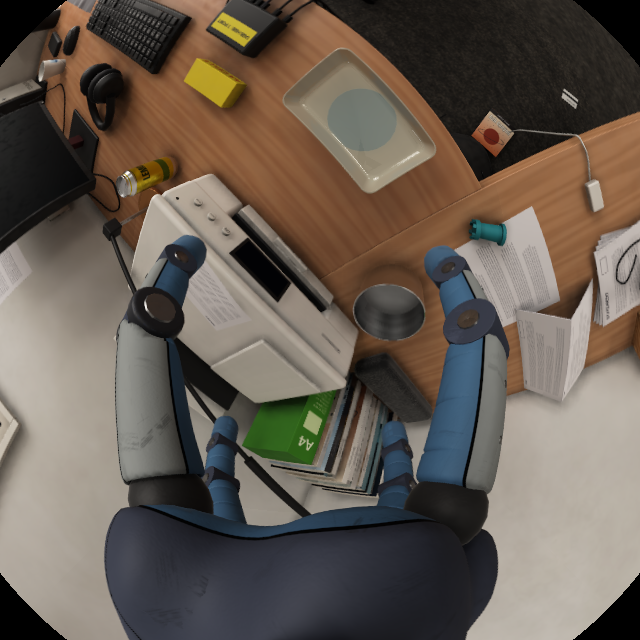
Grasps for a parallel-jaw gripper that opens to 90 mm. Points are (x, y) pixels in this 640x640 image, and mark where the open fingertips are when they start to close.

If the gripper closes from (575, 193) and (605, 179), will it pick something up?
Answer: Yes

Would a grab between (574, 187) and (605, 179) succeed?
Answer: Yes

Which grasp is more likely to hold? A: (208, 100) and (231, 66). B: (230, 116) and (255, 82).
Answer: A

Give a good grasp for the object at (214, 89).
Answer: [[204, 100], [234, 64]]

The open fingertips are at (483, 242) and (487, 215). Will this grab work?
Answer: Yes

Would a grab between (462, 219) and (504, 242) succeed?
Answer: Yes

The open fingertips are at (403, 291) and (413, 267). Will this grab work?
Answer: Yes

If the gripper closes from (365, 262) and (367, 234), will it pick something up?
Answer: No

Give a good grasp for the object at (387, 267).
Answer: [[393, 288], [401, 262]]

